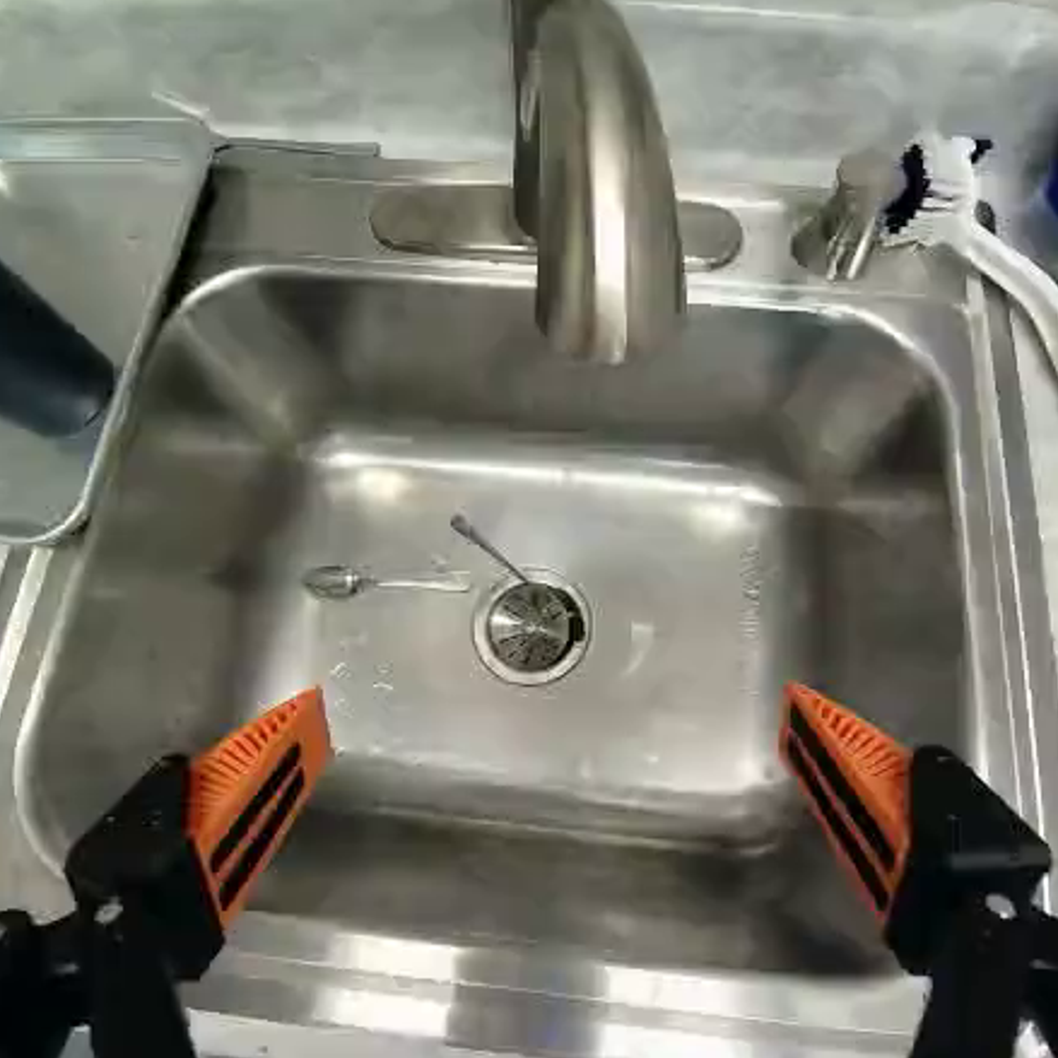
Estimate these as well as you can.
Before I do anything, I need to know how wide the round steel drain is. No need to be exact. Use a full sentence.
A grasp on the round steel drain requires a jaw opening of about 0.10 meters.

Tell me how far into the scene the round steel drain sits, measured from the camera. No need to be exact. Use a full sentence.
The round steel drain lies at roughly 0.54 meters from the camera.

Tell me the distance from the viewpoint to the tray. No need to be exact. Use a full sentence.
Relative to the camera, the tray sits at a depth of 0.42 meters.

